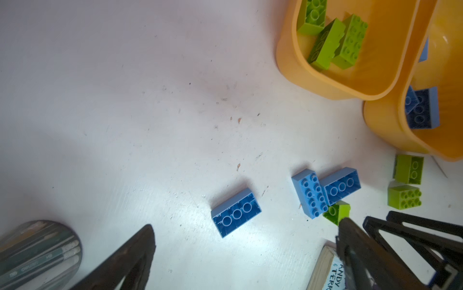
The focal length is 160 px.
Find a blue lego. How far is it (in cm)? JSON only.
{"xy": [312, 197], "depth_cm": 24.8}
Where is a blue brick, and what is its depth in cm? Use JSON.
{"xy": [240, 208], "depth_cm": 22.5}
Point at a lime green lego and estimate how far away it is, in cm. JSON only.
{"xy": [346, 53], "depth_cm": 24.0}
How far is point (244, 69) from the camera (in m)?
0.235
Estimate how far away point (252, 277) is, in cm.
25.4
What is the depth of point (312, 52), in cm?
24.8
